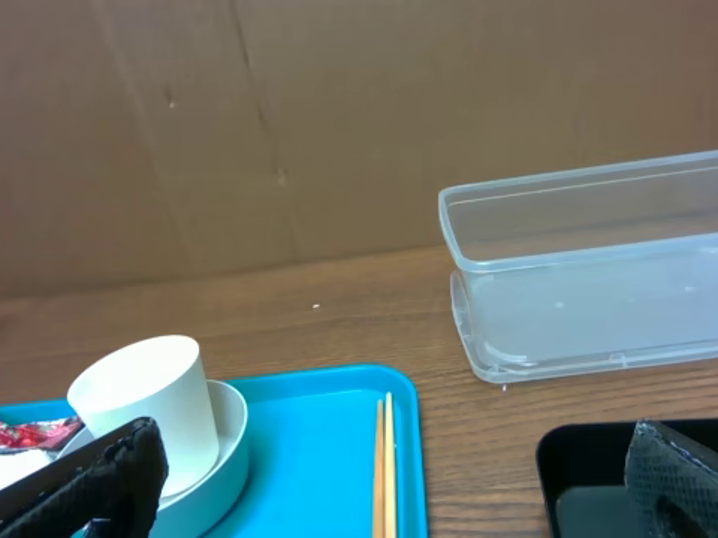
How far to go forward till I'm level with the bowl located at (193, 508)? Reply in plain English.
Answer: 116 millimeters.
Are the gripper fingertips closer than 600 millimeters to the small white cup?
Answer: Yes
Would lining up on the bowl mean heading right?
Answer: No
In the gripper frame, how far must I translate up or down so I'm aligned with the bowl? Reply in plain English.
Answer: Approximately 164 millimeters down.
